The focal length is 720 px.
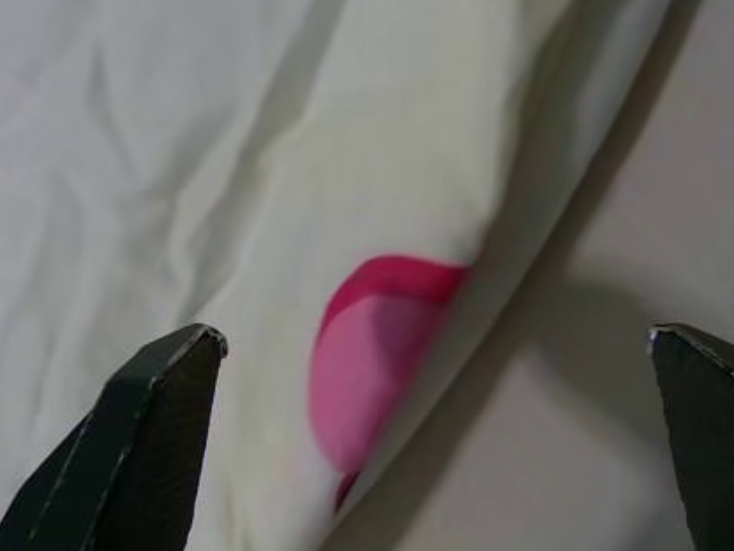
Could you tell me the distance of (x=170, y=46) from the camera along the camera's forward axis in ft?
0.614

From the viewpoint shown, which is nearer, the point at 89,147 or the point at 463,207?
the point at 463,207

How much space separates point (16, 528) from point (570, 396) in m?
0.116

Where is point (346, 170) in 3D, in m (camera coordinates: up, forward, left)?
(0.022, 0.149, 0.004)

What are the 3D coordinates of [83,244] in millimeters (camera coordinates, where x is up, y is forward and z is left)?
(9, 208, 81)

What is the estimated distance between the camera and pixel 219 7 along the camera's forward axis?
0.583ft

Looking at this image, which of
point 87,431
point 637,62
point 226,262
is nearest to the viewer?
point 87,431

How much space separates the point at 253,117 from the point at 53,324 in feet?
0.307

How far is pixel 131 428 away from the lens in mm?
79

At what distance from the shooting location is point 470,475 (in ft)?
0.551

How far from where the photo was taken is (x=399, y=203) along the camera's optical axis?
0.452 ft

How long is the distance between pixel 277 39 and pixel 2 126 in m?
0.112

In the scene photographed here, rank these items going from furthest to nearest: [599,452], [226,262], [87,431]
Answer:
[226,262], [599,452], [87,431]

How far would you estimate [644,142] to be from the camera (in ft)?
0.450

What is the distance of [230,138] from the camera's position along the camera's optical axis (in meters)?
0.180

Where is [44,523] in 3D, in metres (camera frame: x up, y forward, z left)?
(-0.024, 0.070, 0.031)

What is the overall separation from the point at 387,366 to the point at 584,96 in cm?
6.3

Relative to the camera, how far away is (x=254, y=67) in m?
0.174

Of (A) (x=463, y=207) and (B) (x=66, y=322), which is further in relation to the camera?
(B) (x=66, y=322)

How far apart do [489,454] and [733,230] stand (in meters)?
0.071

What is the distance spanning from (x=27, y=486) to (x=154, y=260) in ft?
0.419

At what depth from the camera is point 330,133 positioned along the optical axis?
0.154 metres

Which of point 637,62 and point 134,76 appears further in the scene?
point 134,76
